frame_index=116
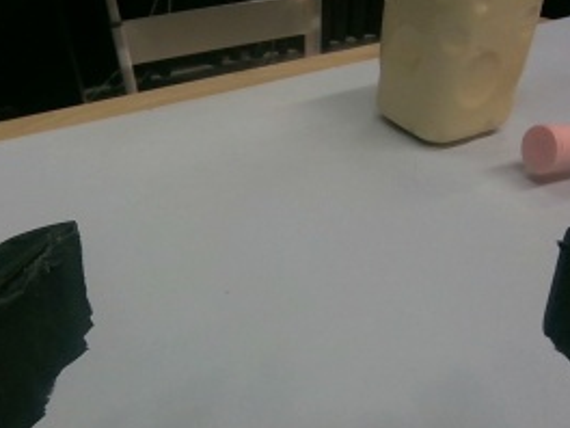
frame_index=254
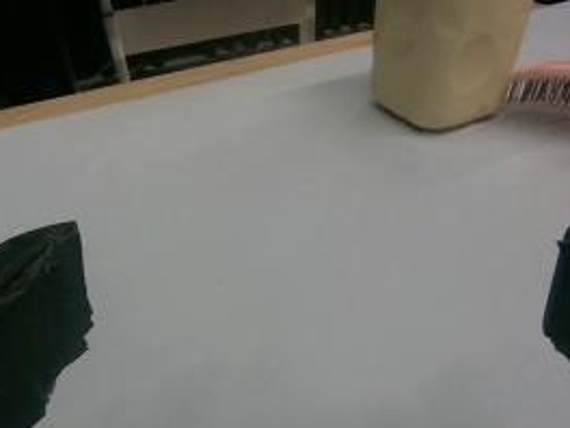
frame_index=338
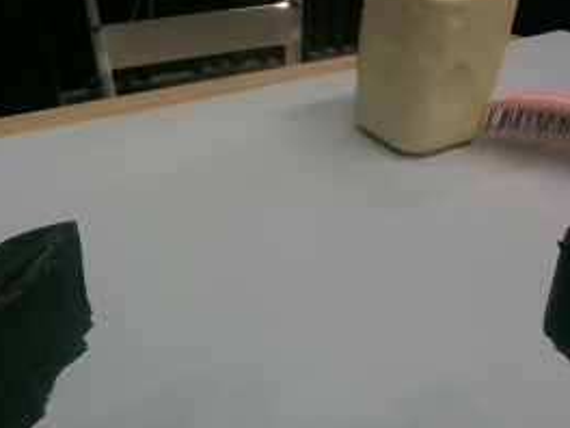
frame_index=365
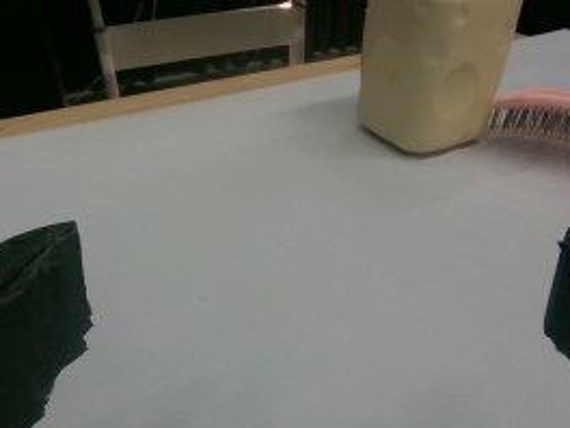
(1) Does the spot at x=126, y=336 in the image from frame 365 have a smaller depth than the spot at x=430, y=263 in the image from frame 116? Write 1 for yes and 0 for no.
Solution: 1
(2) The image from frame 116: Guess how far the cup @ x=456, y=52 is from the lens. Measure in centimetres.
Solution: 30.5
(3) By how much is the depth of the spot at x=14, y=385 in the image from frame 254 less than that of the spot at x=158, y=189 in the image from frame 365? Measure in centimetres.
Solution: 24.8
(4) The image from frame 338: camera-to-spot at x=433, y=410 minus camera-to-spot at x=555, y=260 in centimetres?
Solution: -7.5
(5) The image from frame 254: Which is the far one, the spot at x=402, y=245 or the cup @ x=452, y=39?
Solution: cup @ x=452, y=39
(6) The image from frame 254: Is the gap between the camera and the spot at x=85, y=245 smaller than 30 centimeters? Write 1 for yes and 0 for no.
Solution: 1
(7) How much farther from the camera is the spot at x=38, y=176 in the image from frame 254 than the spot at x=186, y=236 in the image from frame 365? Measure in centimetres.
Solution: 4.2
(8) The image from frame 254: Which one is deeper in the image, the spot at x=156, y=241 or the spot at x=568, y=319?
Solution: spot at x=156, y=241
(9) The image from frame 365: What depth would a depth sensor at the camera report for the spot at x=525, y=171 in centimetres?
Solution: 33.7
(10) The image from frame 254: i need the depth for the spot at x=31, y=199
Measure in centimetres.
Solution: 29.2
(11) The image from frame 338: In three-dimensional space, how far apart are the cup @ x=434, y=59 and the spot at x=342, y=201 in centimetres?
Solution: 11.0
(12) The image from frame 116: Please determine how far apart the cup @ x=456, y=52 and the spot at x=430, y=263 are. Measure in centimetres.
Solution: 14.4
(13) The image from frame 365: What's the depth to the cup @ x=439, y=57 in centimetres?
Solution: 30.6
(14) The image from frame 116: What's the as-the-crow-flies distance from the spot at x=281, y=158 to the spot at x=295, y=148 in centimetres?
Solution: 1.9
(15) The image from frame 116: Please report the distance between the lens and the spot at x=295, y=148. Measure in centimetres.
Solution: 35.5
